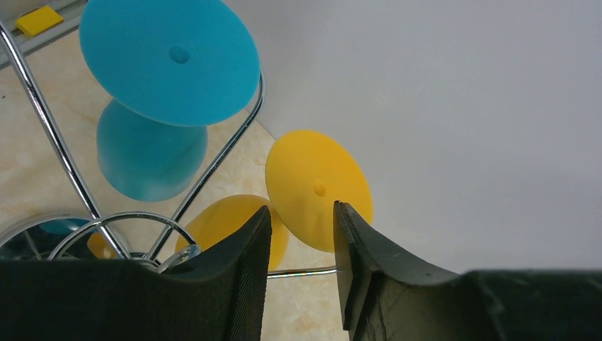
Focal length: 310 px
i need the depth for the point at x=77, y=96
Use centimetres. 39.7cm.
How far off is the point at x=363, y=153 from whoever took this picture? Use centimetres. 54.6cm.
Kindly provide the distance between the point at x=513, y=137 and the point at x=538, y=99. Use centimetres. 6.4cm.
Judging from the image, how far is the point at x=77, y=96 from the point at x=515, y=185? Use centimetres. 64.0cm.
Measured from the camera, is the point at x=515, y=185 farther than the point at x=538, y=99? Answer yes or no. Yes.
distance camera the point at x=253, y=62
Use centimetres. 15.4cm.
distance from camera to the point at x=513, y=137? Use centimetres. 41.5cm.
Find out if the point at x=373, y=110 is farther than 30cm from the camera
Answer yes or no. Yes.
